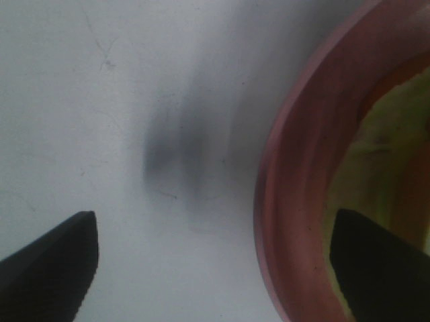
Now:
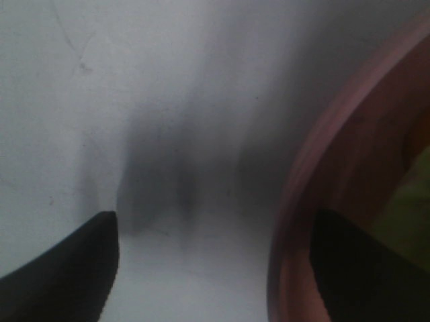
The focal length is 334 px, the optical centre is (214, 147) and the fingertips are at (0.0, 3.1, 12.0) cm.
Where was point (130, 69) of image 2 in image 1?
[145, 64]
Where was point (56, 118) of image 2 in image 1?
[87, 104]
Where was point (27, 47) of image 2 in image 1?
[65, 49]
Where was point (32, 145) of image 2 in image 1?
[69, 127]
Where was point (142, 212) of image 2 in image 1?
[155, 179]
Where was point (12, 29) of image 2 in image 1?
[54, 36]
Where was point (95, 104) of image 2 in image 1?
[118, 92]
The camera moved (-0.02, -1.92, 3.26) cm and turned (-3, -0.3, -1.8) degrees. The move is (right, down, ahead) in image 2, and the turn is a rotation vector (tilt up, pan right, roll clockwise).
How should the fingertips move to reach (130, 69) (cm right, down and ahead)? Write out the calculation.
Same point in image 1: (145, 64)
Lens distortion: small
With the camera's turn undone = (145, 64) rotated by (3, 0.3, 1.8) degrees = (149, 43)
Disparity in y = 43 - 69 = -26 px
Pixels from centre = 43 - 147 = -104 px
Depth = (focal length * move down - pixels from centre * move ahead) / disparity = (334 * (-1.92) - (-104) * 3.26) / (-26) = (-641.28 - (-339.04)) / (-26) = -302.24 / (-26) = 11.6 cm
Right of the camera = (x - centre x) * depth / focal length = (130 - 214) * 11.6 / 334 = -2.9 cm
Down from the camera = (y - centre y) * depth / focal length = (69 - 147) * 11.6 / 334 = -2.7 cm
Offset = (right, down, depth) - fingertips = (-2.9, -2.7, 11.6) - (0.0, 3.1, 12.0) = (-2.9, -5.8, -0.4) cm
Between the fingers? no
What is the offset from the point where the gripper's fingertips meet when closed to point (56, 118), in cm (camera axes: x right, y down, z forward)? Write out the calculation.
Same point in image 1: (87, 104)
Lens distortion: small
With the camera's turn undone = (87, 104) rotated by (3, 0.3, 1.8) degrees = (90, 82)
Disparity in y = 82 - 118 = -36 px
Pixels from centre = 82 - 147 = -65 px
Depth = (focal length * move down - pixels from centre * move ahead) / disparity = (334 * (-1.92) - (-65) * 3.26) / (-36) = (-641.28 - (-211.9)) / (-36) = -429.38 / (-36) = 11.9 cm
Right of the camera = (x - centre x) * depth / focal length = (56 - 214) * 11.9 / 334 = -5.6 cm
Down from the camera = (y - centre y) * depth / focal length = (118 - 147) * 11.9 / 334 = -1.0 cm
Offset = (right, down, depth) - fingertips = (-5.6, -1.0, 11.9) - (0.0, 3.1, 12.0) = (-5.6, -4.1, -0.1) cm
Between the fingers? no
